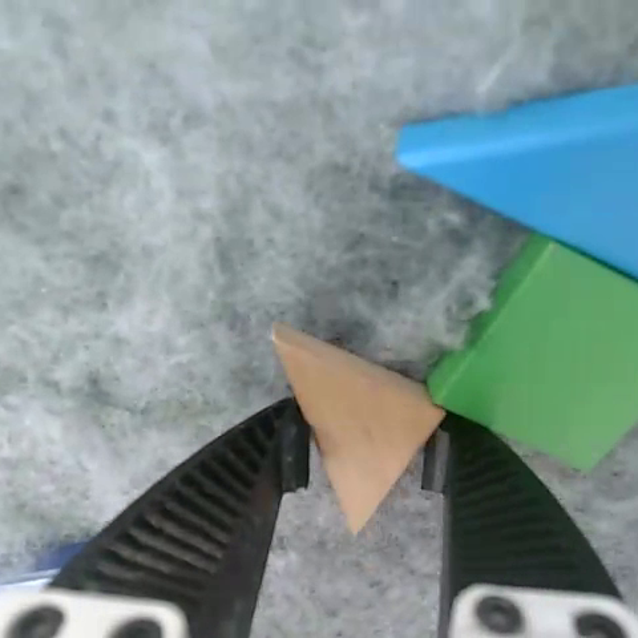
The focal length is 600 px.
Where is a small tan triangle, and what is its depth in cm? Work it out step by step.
Position in the image: (360, 415)
Endpoints: (313, 429), (420, 383)
Span in the image = sqrt((420 - 313)**2 + (429 - 383)**2) = 116 px
Physical span ~ 2.5 cm
Distance = focal length * physical span / span in the image = 600 * 2.5 / 116 = 12.9 cm
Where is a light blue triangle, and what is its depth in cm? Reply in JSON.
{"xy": [556, 166], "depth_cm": 10.0}
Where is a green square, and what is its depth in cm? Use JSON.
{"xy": [572, 348], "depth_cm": 11.7}
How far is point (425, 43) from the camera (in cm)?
9.6
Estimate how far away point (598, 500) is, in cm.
14.1
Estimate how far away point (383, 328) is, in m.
0.122
